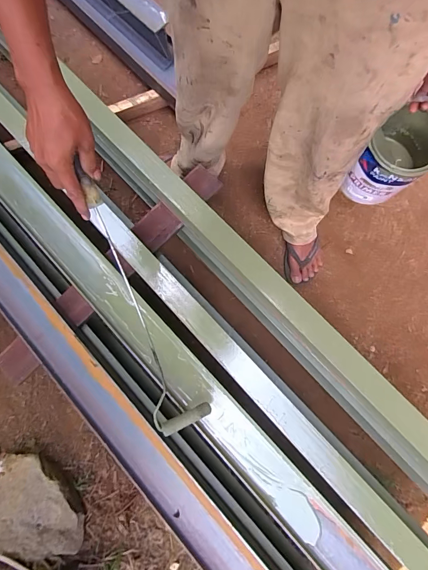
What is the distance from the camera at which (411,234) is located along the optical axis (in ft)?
3.611

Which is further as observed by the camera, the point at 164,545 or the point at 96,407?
the point at 164,545

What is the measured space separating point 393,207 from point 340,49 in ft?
2.534

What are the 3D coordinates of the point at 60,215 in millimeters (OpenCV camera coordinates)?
(-401, -184, 868)

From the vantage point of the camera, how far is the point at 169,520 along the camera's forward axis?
2.395ft

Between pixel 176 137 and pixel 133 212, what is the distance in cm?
30.6

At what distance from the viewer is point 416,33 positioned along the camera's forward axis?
422 millimetres

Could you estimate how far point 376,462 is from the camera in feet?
3.280

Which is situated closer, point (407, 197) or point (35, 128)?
point (35, 128)

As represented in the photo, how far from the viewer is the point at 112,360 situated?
0.819 metres

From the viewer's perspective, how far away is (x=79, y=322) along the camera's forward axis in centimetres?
82.2

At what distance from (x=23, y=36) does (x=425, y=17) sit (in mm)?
475

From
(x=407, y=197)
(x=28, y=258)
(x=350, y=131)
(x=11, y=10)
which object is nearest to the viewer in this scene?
(x=11, y=10)

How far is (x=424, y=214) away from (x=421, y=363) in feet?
1.520

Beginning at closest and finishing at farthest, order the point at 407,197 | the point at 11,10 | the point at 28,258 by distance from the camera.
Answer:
1. the point at 11,10
2. the point at 28,258
3. the point at 407,197

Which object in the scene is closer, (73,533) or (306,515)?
(306,515)

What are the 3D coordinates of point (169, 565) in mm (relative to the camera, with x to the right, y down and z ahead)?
(-121, 751, 969)

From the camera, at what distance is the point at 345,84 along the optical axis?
1.633 feet

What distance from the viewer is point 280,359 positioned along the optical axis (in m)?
1.042

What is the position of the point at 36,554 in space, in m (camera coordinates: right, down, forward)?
(-0.454, 0.684, 0.898)

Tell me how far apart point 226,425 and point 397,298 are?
664 mm

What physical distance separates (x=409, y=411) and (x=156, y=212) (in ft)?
2.287

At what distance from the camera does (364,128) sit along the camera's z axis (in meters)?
0.553
